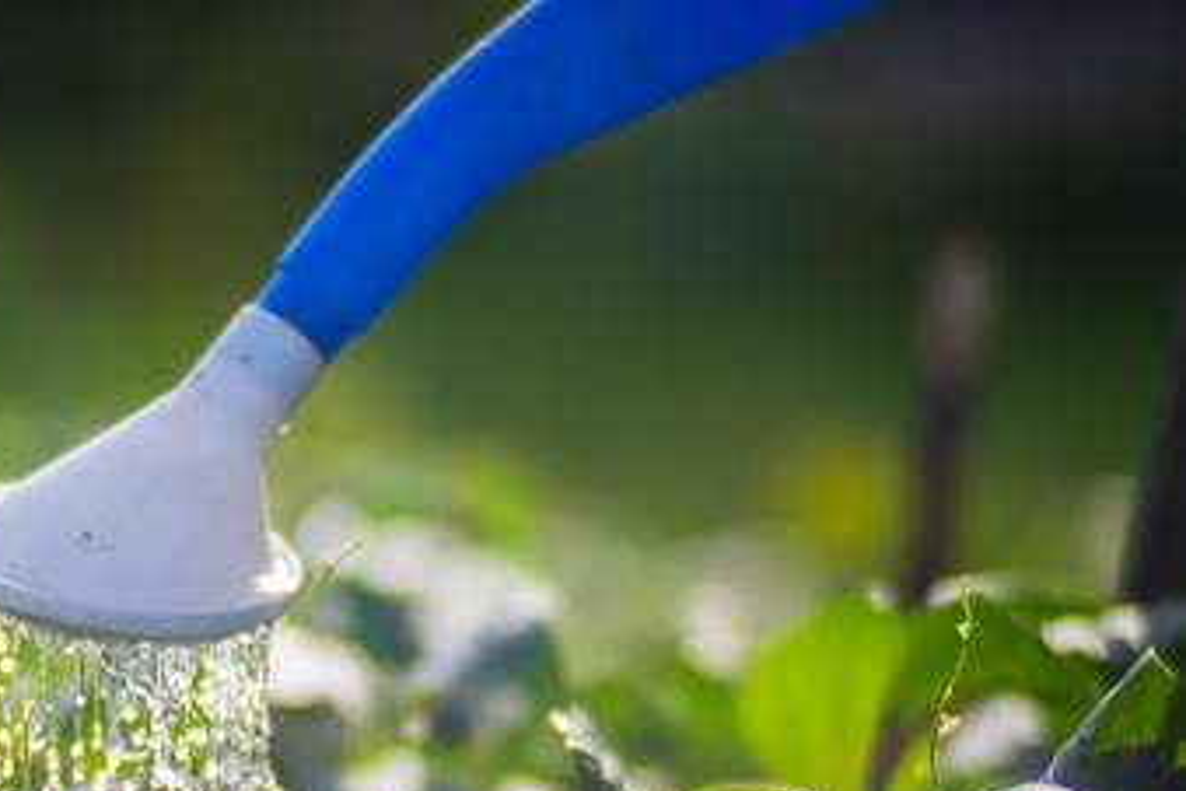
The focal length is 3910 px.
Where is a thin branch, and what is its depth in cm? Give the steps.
Pixel: (942, 407)
Edges: (914, 607), (967, 243)
Size in the image = √((967 − 914)² + (607 − 243)²) = 368 px
True size ≈ 18.9 cm
Depth = focal length × true size / size in the image = 3910 × 18.9 / 368 = 200.8 cm
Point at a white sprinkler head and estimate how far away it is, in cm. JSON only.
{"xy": [148, 509], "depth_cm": 111.3}
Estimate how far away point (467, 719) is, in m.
1.455
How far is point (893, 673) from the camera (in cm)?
136.1
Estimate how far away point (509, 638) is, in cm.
144.8
